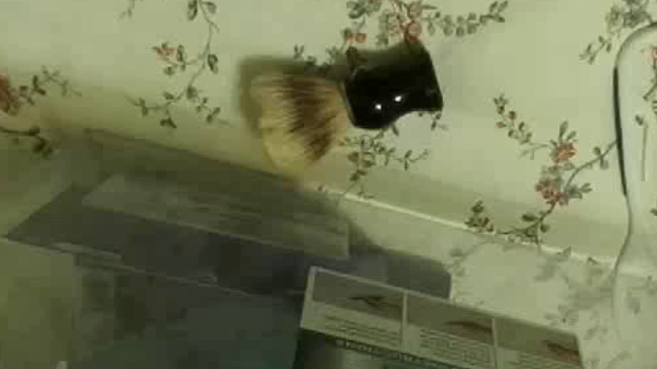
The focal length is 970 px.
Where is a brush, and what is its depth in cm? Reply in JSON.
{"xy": [316, 106], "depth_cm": 53.3}
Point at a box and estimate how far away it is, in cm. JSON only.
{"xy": [93, 322], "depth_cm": 42.7}
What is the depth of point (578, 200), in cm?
60.4
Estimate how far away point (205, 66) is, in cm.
55.1
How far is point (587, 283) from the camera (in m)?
0.623
